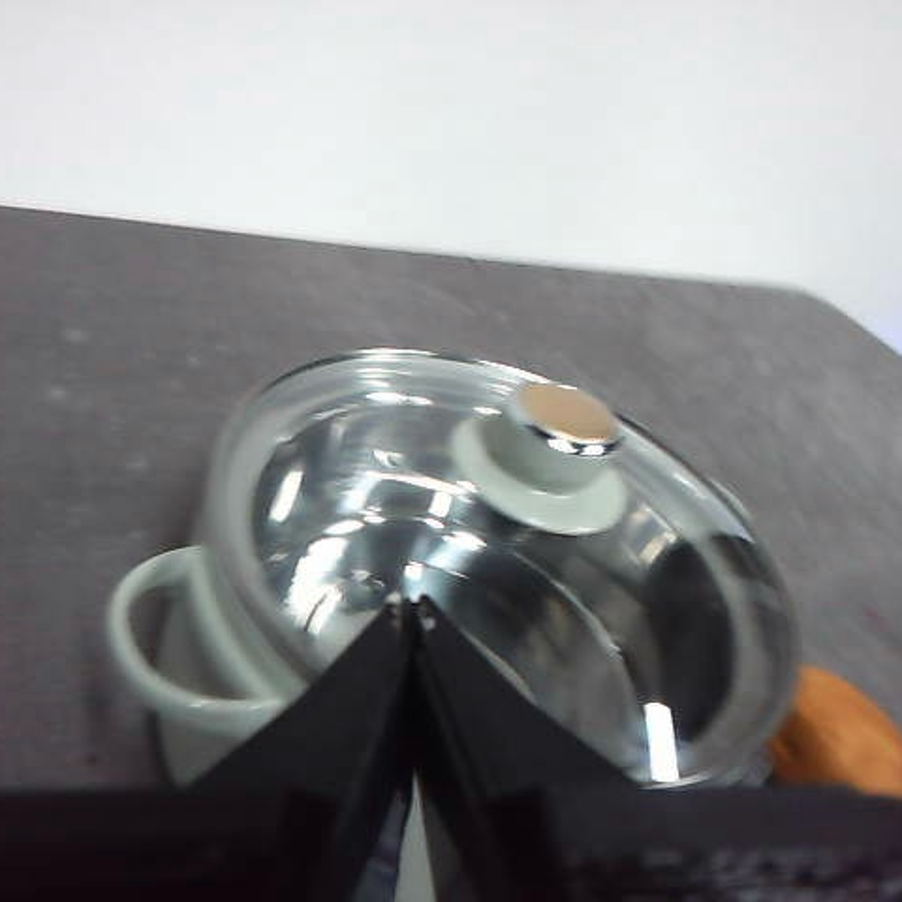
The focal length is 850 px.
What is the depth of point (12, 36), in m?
0.634
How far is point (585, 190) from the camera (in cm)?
93.9
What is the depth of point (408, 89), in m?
0.783
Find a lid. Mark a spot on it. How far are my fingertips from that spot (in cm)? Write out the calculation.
Where the fingertips would meet: at (410, 624), depth ≈ 13.3 cm
Lid: at (478, 487), depth ≈ 30.5 cm
Forward = object depth - fingertip depth = 30.5 - 13.3 = 17.2 cm
Right of the fingertips ≈ 2.4 cm
Down from the fingertips ≈ -1.4 cm
Straight-line distance = √(forward² + right² + down²) = √(17.2² + 2.4² + (-1.4)²) = 17.4 cm
